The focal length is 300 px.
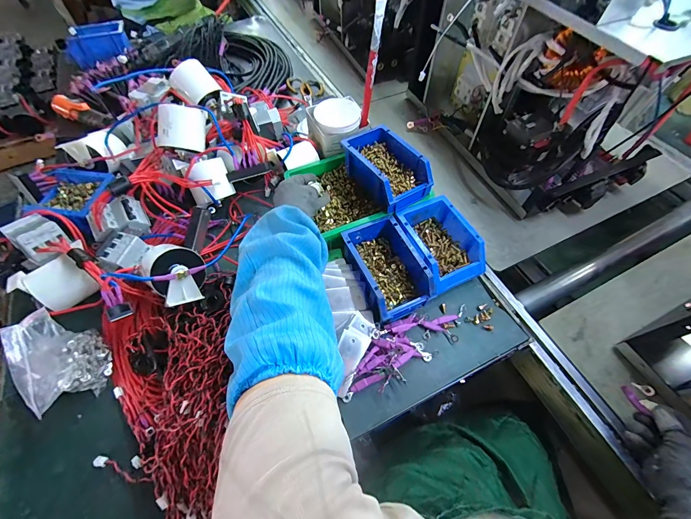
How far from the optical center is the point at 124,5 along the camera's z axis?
3.739ft

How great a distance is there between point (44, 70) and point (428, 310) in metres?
2.512

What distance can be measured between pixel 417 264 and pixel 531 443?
367 mm

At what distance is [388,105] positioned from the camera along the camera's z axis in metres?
0.867

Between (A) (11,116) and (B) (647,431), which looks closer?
(B) (647,431)

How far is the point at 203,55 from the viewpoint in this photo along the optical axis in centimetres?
79.0

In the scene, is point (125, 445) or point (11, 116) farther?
point (11, 116)

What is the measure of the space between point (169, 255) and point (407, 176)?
0.422 m

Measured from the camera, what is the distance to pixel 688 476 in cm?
36.2

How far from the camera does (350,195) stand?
60.6 cm

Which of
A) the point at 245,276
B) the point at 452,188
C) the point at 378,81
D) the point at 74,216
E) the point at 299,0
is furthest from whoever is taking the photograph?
the point at 299,0

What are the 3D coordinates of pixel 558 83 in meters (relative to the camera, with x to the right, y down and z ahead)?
(0.386, -0.318, 0.550)

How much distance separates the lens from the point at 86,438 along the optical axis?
1.393 ft

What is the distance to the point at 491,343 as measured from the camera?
494mm

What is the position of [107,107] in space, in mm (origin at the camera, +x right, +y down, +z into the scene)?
(-638, -407, 814)

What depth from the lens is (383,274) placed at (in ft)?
1.783

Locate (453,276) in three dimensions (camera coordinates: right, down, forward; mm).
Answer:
(185, 28, 521)

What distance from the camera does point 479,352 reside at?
0.491 metres

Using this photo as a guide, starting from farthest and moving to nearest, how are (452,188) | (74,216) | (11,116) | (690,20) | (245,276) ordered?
(11,116), (452,188), (74,216), (690,20), (245,276)

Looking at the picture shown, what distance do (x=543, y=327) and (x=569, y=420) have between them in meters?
0.150

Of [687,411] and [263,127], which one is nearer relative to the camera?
[687,411]

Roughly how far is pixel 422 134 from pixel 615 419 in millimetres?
690

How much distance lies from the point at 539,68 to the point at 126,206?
77.2 centimetres
